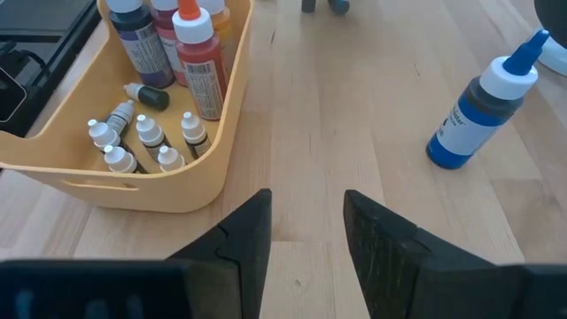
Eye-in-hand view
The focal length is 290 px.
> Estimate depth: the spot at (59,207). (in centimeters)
About 22.4 centimeters from the camera.
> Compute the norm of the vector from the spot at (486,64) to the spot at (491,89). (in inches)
My estimate is 7.2 inches.
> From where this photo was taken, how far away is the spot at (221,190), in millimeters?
About 233 millimeters from the camera.
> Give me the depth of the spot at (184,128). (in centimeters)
Approximately 21.7 centimeters.
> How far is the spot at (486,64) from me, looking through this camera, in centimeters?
It's about 32.4 centimeters away.
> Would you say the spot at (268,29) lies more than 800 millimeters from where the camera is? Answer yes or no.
No.
